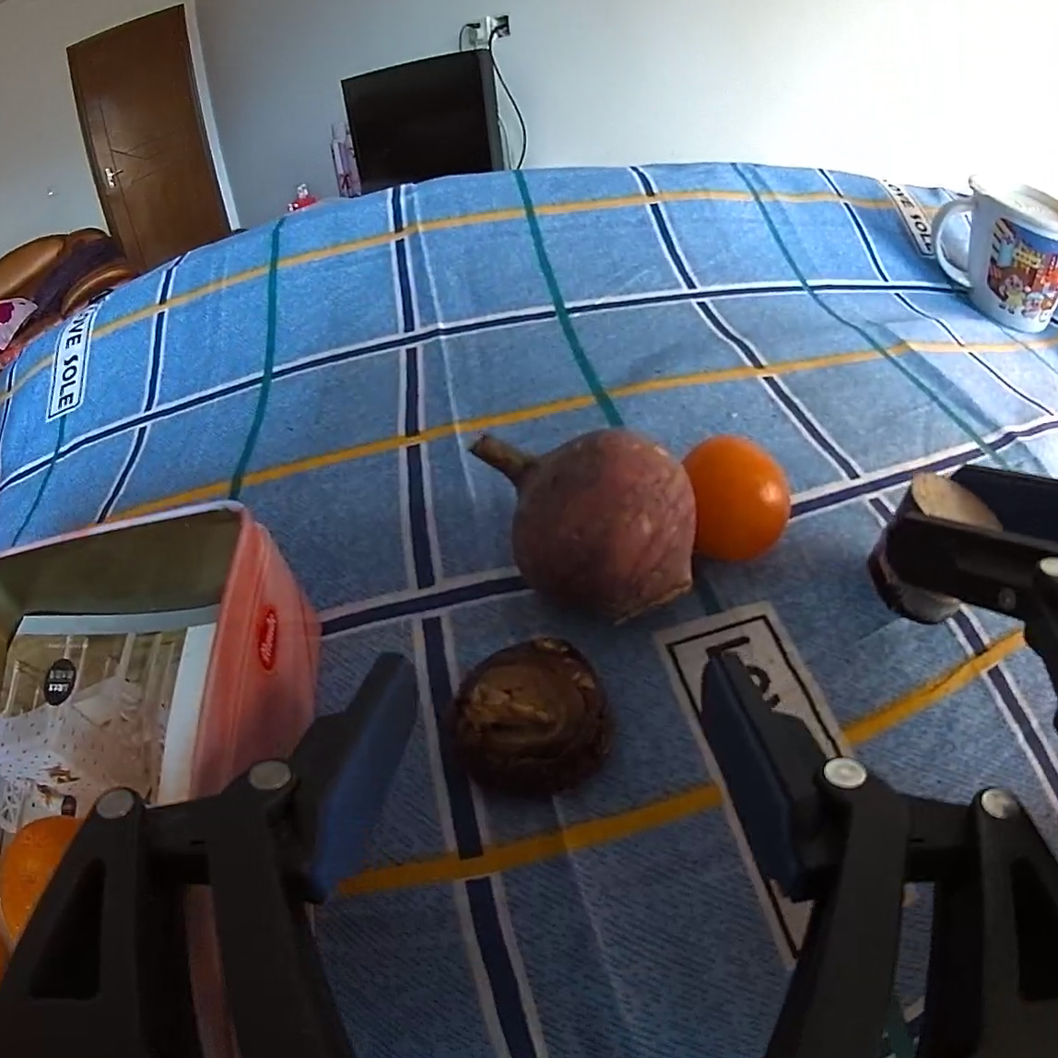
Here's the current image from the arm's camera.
the dark brown fruit at (531, 716) grasp width: 0.035 m
depth to the large reddish root at (602, 524): 0.127 m
front-most of the table at (667, 304), the open tin at (114, 562): the open tin
larger camera distance the orange at (735, 497) or the dark brown fruit at (531, 716): the orange
the dark brown fruit at (531, 716) to the table at (667, 304) straight line: 0.238 m
